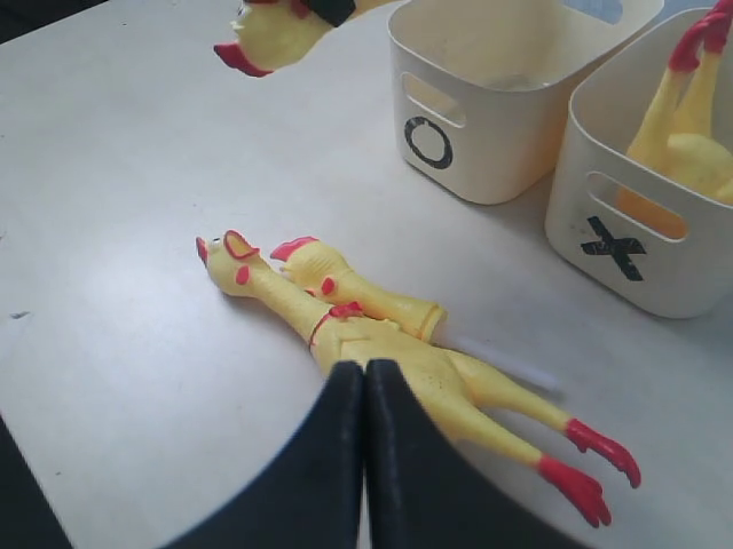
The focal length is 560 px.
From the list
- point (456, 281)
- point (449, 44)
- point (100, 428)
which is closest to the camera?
point (100, 428)

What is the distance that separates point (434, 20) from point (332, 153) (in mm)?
172

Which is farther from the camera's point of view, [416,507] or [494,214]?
[494,214]

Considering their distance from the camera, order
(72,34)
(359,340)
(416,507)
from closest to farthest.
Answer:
1. (416,507)
2. (359,340)
3. (72,34)

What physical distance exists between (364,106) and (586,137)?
0.322m

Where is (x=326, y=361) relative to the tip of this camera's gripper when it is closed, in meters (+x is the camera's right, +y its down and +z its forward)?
(-0.026, 0.047, 0.281)

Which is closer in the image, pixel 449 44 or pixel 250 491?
pixel 250 491

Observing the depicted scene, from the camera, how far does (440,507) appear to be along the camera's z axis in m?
0.066

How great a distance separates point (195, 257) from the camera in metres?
0.538

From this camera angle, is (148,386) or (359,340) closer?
(359,340)

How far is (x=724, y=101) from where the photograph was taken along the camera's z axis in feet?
1.819

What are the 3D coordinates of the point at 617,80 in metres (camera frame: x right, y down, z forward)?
(0.216, -0.146, 0.486)

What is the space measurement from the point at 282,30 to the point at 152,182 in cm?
34.6

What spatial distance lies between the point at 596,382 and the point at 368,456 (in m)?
0.393

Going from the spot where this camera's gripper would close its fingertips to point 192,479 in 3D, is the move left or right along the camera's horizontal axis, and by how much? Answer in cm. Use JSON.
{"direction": "left", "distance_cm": 12.2}

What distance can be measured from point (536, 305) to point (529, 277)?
0.100 feet

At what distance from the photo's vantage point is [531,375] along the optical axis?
441 millimetres

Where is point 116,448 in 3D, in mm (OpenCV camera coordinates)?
(-185, 148, 424)

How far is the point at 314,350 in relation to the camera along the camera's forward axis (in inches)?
16.49

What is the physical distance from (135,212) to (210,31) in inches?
13.66

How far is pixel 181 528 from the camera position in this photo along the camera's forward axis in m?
0.387

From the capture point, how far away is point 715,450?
40.4cm

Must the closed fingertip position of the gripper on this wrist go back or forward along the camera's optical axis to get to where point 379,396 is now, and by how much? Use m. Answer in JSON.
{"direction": "back", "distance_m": 0.023}

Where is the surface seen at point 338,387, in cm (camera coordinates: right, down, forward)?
(-0.5, 2.5, 10.2)

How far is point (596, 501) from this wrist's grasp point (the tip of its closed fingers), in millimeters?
237

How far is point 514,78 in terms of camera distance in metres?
0.686

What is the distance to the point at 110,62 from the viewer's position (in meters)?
0.761
